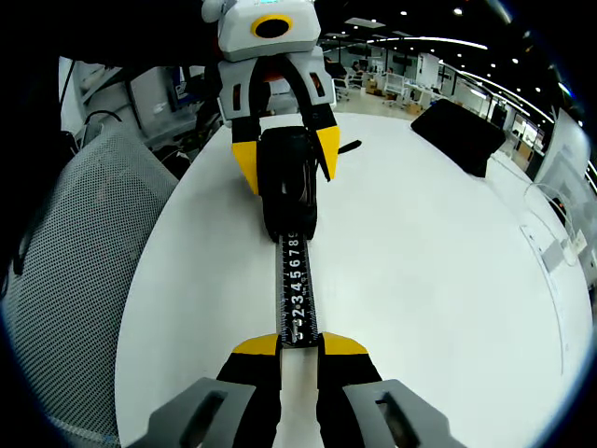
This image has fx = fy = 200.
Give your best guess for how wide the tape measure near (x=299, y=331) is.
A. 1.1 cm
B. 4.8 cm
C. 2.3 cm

C

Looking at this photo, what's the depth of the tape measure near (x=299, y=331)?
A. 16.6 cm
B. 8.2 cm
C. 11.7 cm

C

